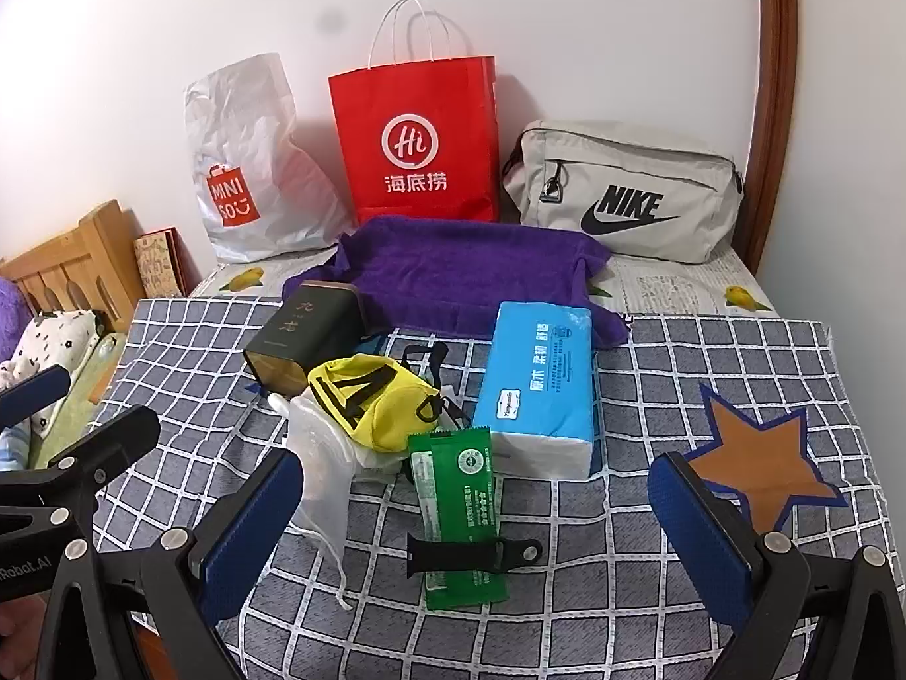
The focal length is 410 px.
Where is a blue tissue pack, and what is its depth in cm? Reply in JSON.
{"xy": [534, 400], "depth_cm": 29.3}
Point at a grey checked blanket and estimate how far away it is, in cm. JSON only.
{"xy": [601, 639], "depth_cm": 19.4}
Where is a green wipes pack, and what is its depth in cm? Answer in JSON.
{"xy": [451, 463], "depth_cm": 25.9}
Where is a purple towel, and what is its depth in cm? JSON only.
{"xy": [443, 278], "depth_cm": 52.5}
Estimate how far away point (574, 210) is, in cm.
54.3
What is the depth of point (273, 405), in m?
0.342
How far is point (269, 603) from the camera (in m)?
0.222
